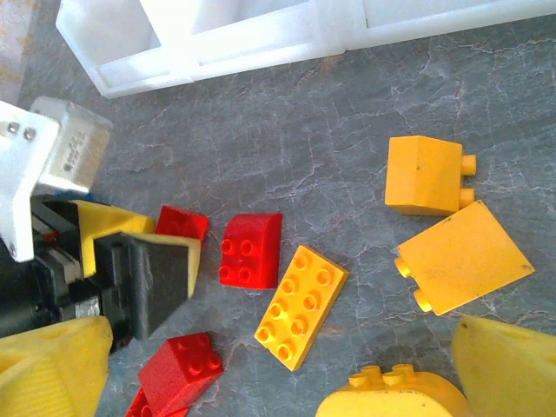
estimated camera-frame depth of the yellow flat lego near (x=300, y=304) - 19.0 cm
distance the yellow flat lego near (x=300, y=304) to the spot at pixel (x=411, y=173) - 9.4 cm
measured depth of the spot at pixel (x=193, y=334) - 22.9 cm
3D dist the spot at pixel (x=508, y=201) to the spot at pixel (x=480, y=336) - 9.7 cm
